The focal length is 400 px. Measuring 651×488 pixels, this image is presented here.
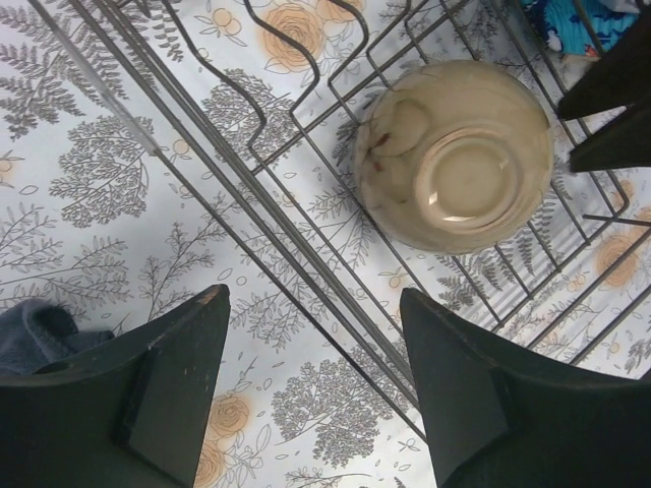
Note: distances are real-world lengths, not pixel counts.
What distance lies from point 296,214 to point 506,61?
0.187 meters

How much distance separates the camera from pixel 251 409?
272 mm

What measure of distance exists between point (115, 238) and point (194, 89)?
101mm

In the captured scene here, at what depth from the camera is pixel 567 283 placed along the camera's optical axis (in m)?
0.322

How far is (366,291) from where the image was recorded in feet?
0.915

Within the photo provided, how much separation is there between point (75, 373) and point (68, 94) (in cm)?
21.2

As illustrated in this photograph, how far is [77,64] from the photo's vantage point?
0.728 feet

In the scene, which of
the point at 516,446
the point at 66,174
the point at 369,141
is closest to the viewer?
the point at 516,446

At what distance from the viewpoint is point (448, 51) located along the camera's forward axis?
27.2 cm

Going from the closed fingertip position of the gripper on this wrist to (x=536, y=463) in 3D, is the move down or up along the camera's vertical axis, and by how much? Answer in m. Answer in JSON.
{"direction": "down", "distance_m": 0.016}

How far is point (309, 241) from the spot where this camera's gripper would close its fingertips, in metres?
0.120

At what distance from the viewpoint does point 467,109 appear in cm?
18.3

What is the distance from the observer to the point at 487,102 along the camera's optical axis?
0.184 meters

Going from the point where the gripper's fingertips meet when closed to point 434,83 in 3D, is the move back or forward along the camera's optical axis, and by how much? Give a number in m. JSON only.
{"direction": "forward", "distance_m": 0.040}

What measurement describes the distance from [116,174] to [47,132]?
42 mm

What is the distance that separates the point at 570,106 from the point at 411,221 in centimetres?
10.9

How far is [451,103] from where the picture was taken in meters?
0.184

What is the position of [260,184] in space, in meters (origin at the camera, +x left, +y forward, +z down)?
(0.036, 0.254, -0.040)

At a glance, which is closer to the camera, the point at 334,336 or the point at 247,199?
the point at 247,199

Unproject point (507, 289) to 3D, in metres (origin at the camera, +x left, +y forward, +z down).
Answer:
(-0.147, 0.308, 0.032)

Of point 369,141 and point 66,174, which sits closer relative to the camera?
point 369,141

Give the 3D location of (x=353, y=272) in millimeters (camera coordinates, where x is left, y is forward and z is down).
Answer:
(-25, 276, 17)

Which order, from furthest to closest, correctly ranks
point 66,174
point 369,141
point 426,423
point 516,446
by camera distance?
point 66,174 > point 369,141 > point 426,423 > point 516,446

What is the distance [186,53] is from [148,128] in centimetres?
5.0

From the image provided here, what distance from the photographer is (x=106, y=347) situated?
0.289 ft

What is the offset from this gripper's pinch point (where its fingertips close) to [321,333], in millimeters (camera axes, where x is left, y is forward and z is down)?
(-4, 127, 42)

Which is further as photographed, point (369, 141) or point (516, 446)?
point (369, 141)
